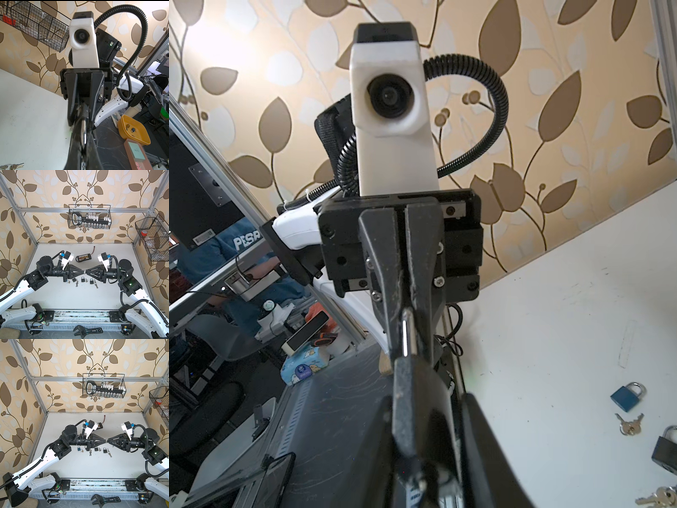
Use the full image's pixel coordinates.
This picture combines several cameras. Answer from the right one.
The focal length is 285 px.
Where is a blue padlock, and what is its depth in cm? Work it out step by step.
Location: (627, 396)
Opposite edges: (617, 405), (642, 384)
Size in pixels = sqrt((642 - 617)^2 + (405 - 384)^2) = 33 px
Actual size: about 4.7 cm
Depth = focal length * actual size / size in pixels = 285 * 4.7 / 33 = 40.6 cm
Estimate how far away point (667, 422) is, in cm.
36.2
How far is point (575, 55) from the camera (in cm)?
65.0
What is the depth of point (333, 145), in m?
0.24
